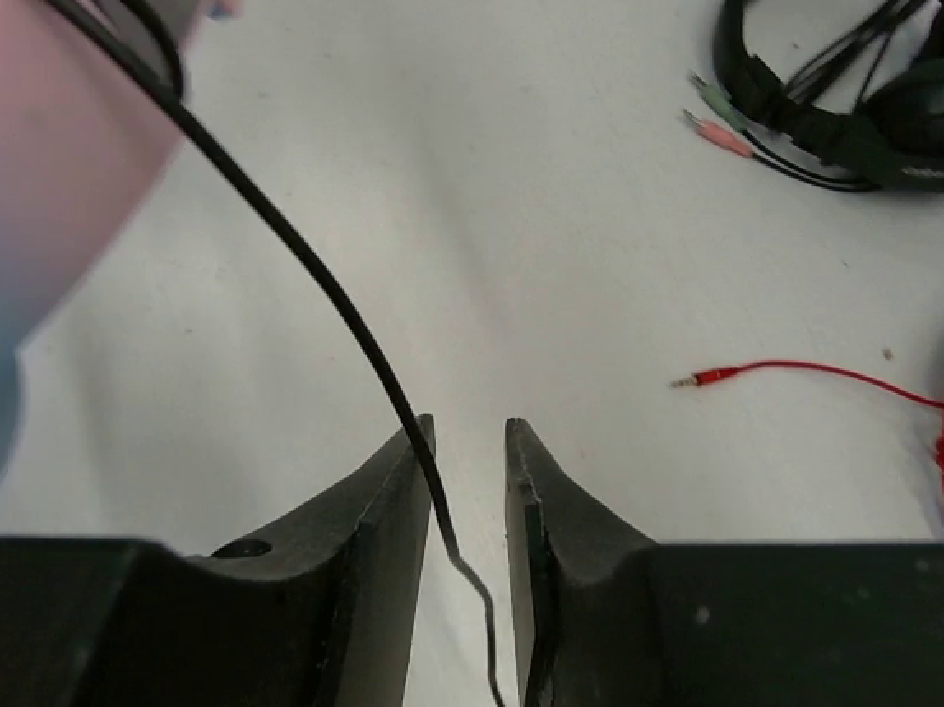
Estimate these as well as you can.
Query: What's the remaining forward stroke to the black headphones, in inches? Reply in plain English.
Result: About 8.4 inches along the axis.
Query: How far must I translate sideways so my jaws align with the black headphones, in inches? Reply in plain English.
Result: My estimate is 9.0 inches right.
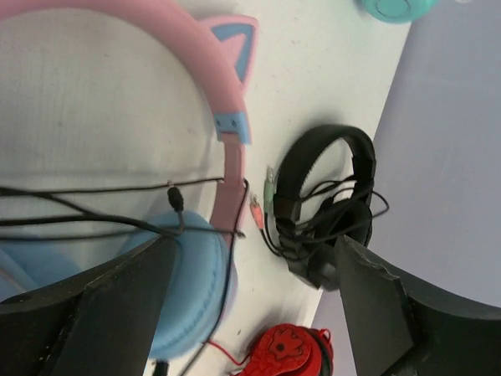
Query: What's the remaining forward stroke to the light blue earcup at pixel (396, 12), in inches? Reply in plain English.
Result: About 10.5 inches along the axis.
Query: How far must I translate sideways so my jaws align with the light blue earcup at pixel (396, 12), in inches? Reply in plain English.
Result: My estimate is 5.1 inches right.
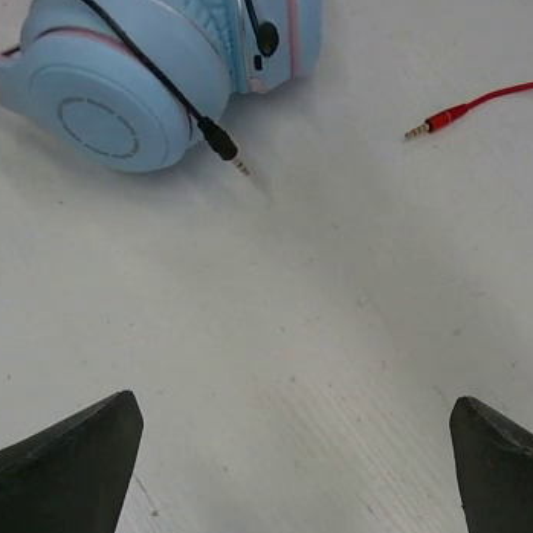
Query: What's the remaining forward stroke to the light blue earcup at pixel (93, 95), in inches? Reply in plain English.
Result: About 5.3 inches along the axis.
Query: How far must I translate sideways so my jaws align with the light blue earcup at pixel (93, 95), in inches? Reply in plain English.
Result: My estimate is 3.2 inches left.
